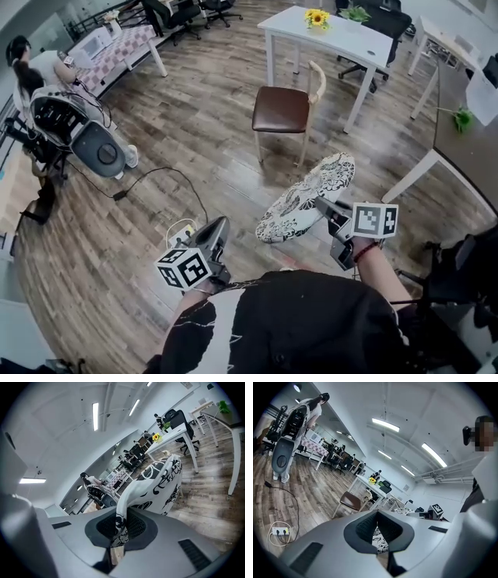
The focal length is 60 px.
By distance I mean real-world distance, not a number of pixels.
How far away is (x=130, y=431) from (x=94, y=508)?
19.047ft

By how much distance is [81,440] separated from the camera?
2587mm

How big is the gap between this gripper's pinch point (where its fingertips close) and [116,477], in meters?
2.259

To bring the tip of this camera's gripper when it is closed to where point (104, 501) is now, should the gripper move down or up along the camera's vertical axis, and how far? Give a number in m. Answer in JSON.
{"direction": "down", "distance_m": 0.494}

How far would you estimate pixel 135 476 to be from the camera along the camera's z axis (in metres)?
2.981

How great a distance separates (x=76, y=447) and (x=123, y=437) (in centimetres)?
323.3

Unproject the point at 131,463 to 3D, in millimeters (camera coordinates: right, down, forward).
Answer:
(560, -1043, 3707)

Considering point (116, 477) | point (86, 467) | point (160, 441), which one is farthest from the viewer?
point (86, 467)

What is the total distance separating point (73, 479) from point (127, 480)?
316.2 cm

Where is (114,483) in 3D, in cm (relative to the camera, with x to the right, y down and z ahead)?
(-31.9, 13.3, 231.1)

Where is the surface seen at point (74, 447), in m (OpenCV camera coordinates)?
(-2.779, -1.869, 2.518)

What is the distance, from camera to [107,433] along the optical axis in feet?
10.956

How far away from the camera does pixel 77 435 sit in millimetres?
2163

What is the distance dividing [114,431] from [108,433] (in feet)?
1.492

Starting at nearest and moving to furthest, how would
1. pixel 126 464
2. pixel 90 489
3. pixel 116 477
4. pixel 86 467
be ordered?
pixel 90 489
pixel 116 477
pixel 86 467
pixel 126 464

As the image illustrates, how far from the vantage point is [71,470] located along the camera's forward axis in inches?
101.15

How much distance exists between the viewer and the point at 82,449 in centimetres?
277.4

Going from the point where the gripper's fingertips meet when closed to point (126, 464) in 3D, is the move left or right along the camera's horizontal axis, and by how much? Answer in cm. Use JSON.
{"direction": "right", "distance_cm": 22.5}

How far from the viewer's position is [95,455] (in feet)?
10.078

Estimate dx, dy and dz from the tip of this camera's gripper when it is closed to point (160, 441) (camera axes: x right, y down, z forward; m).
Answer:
(0.685, -0.754, 0.715)

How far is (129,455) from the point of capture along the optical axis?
178.22 inches

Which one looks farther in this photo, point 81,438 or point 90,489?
point 81,438

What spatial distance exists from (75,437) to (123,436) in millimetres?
3189

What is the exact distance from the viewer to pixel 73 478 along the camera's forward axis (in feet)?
8.572

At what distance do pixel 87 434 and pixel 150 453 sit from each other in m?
3.712

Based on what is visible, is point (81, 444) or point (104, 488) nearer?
point (104, 488)

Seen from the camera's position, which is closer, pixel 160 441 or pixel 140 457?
pixel 160 441
